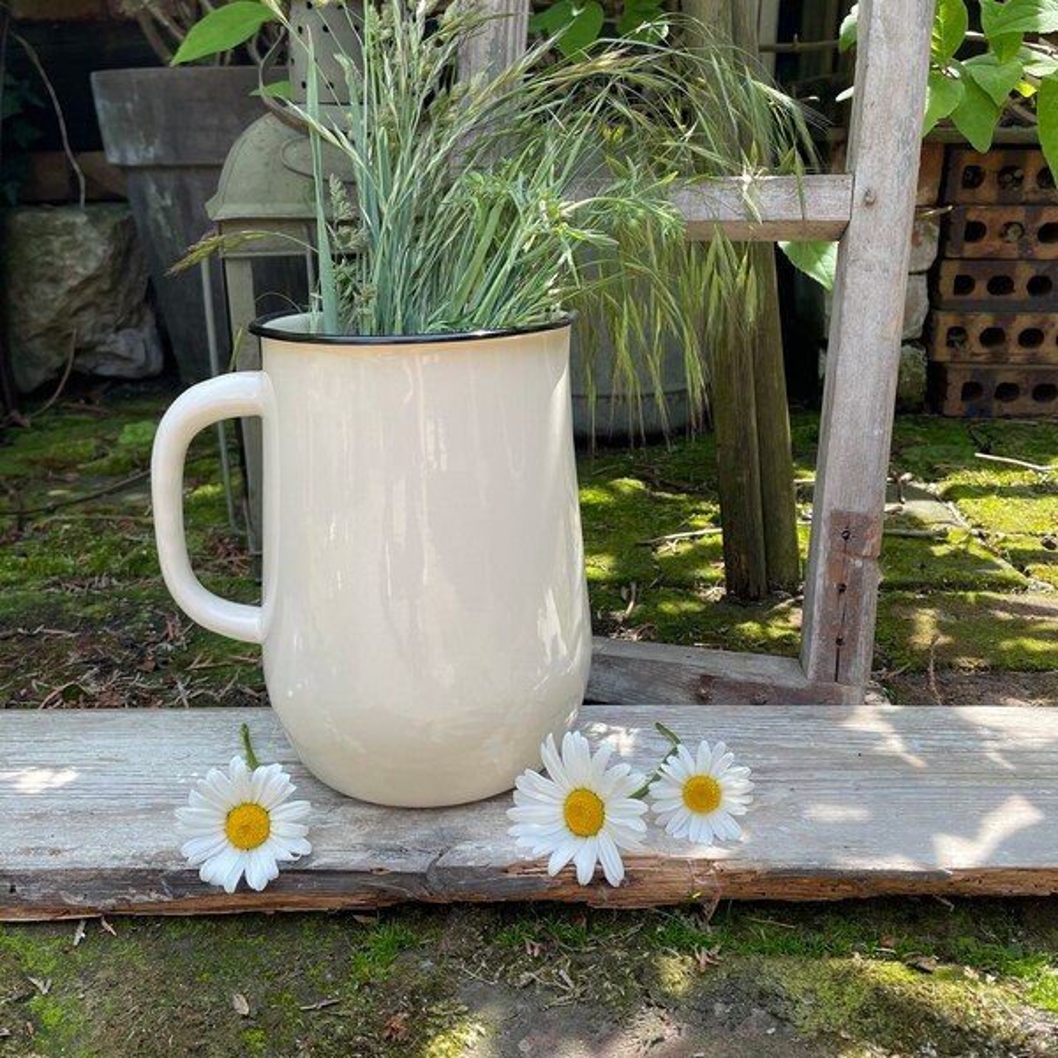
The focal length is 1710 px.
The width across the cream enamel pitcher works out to 18.6cm.
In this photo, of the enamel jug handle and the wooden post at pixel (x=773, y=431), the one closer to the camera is the enamel jug handle.
